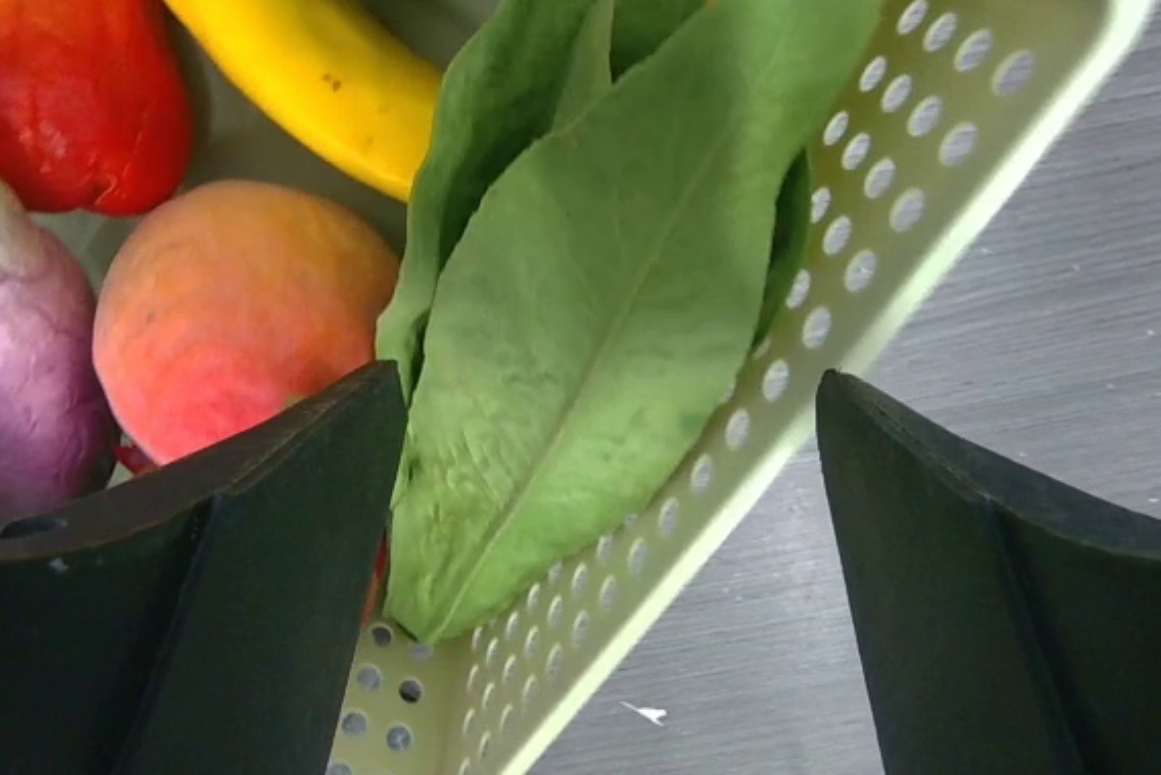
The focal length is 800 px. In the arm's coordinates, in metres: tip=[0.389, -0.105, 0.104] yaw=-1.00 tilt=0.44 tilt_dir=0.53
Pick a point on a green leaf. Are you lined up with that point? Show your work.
Green leaf: at (599, 299)
Spot straight below the gripper: (607, 355)
Gap right in the image ≈ -0.002 m
Gap up in the image ≈ 0.013 m
Image right, in the arm's axes = (cos(yaw), sin(yaw)) = (cos(-1.00), sin(-1.00)) = (0.540, -0.841)
Image up, in the arm's axes = (-sin(yaw), cos(yaw)) = (0.841, 0.540)
Move = gap right * image right + gap up * image up = -0.002 * (0.540, -0.841) + 0.013 * (0.841, 0.540) = (0.010, 0.009) m
New position = tip + move = (0.389, -0.105) + (0.010, 0.009) = (0.399, -0.096) m
Length of the move = sqrt(0.010^2 + 0.009^2) = 0.013 m
Lined up (within 0.02 m)? 0.013 < 0.02, so yes
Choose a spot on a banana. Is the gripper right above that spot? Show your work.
Banana: at (289, 37)
Spot straight below the gripper: (607, 355)
Gap right in the image ≈ -0.066 m
Gap up in the image ≈ 0.054 m
Image right, in the arm's axes = (cos(yaw), sin(yaw)) = (cos(-1.00), sin(-1.00)) = (0.540, -0.841)
Image up, in the arm's axes = (-sin(yaw), cos(yaw)) = (0.841, 0.540)
Move = gap right * image right + gap up * image up = -0.066 * (0.540, -0.841) + 0.054 * (0.841, 0.540) = (0.010, 0.085) m
New position = tip + move = (0.389, -0.105) + (0.010, 0.085) = (0.399, -0.020) m
Length of the move = sqrt(0.010^2 + 0.085^2) = 0.086 m
Lined up (within 0.02 m)? 0.086 >= 0.02, so no
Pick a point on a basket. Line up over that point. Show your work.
Basket: at (998, 39)
Spot straight below the gripper: (607, 355)
Gap right in the image ≈ 0.069 m
Gap up in the image ≈ 0.059 m
Image right, in the arm's axes = (cos(yaw), sin(yaw)) = (cos(-1.00), sin(-1.00)) = (0.540, -0.841)
Image up, in the arm's axes = (-sin(yaw), cos(yaw)) = (0.841, 0.540)
Move = gap right * image right + gap up * image up = 0.069 * (0.540, -0.841) + 0.059 * (0.841, 0.540) = (0.087, -0.026) m
New position = tip + move = (0.389, -0.105) + (0.087, -0.026) = (0.476, -0.131) m
Length of the move = sqrt(0.087^2 + (-0.026)^2) = 0.091 m
Lined up before moving (within 0.02 m)? 0.091 >= 0.02, so no
